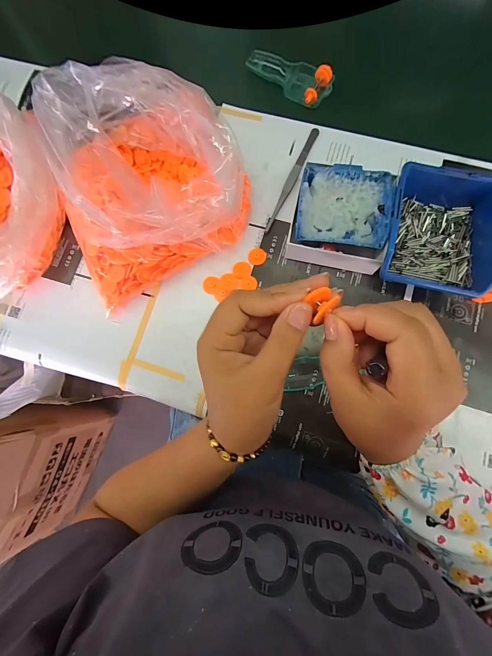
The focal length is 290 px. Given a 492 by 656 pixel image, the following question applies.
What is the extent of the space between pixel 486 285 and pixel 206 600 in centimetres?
35.4

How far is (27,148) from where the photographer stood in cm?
31.9

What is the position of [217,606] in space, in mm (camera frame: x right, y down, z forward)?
(-16, 153, 160)

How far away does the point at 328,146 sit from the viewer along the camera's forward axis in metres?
0.382

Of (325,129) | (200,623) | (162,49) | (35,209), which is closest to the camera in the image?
(200,623)

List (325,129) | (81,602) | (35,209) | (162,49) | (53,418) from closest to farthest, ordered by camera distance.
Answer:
(81,602)
(35,209)
(325,129)
(53,418)
(162,49)

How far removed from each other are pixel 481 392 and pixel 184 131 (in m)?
0.432

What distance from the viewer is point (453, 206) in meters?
0.350

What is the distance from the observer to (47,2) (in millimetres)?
794

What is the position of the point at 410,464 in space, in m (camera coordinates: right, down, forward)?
(0.117, 0.096, 0.206)

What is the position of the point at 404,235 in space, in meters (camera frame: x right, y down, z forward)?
(0.187, -0.110, 0.344)

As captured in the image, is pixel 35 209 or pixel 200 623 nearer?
pixel 200 623

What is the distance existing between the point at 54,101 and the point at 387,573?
515 millimetres

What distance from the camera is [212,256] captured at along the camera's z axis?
35.9 cm

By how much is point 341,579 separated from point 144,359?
0.918 feet

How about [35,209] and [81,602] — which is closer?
[81,602]

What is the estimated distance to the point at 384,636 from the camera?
0.509 ft

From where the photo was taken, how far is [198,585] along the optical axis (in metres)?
0.166

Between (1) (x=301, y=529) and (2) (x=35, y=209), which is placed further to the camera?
(2) (x=35, y=209)

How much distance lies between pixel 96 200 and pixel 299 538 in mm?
378

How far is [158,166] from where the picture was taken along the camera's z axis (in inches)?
14.96

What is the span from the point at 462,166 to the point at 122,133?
0.435m

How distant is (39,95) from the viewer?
307mm
